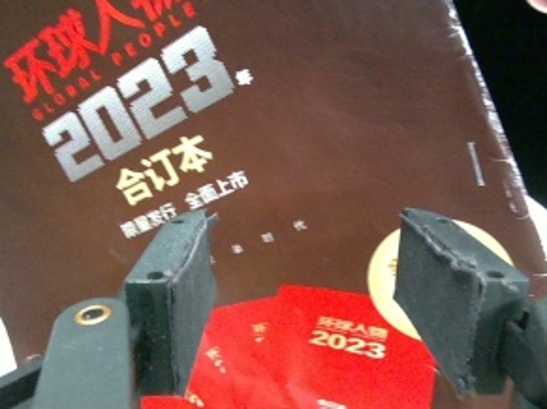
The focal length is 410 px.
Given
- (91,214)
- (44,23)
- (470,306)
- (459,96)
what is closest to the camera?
(470,306)

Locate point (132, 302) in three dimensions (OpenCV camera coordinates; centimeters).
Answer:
(-2.4, 1.7, 6.9)

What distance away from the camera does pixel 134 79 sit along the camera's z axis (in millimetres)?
145

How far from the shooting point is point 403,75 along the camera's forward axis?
119 mm

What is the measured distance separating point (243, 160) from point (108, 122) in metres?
0.055

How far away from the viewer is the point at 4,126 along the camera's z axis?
0.169 m

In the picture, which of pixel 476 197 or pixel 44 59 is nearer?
pixel 476 197

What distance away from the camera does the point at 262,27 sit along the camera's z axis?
0.126 meters

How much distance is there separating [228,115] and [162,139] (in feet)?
0.093

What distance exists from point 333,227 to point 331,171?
2.1 cm

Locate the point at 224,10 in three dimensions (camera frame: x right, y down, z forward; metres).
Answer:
(-0.015, -0.060, 0.127)

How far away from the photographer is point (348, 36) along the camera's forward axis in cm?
12.0

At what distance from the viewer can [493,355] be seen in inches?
2.79

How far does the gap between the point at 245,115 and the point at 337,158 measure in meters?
0.034

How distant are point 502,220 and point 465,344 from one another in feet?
0.211

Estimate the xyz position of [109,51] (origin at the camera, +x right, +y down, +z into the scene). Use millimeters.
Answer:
(-57, -54, 143)

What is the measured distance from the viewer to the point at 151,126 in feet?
0.493

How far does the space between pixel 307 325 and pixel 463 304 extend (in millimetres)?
101

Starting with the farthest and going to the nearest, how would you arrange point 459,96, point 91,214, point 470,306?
point 91,214 → point 459,96 → point 470,306

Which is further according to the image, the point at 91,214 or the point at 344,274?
the point at 91,214

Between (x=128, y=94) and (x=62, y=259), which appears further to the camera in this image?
(x=62, y=259)

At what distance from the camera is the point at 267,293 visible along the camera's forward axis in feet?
0.545

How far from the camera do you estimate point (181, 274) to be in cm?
7.4
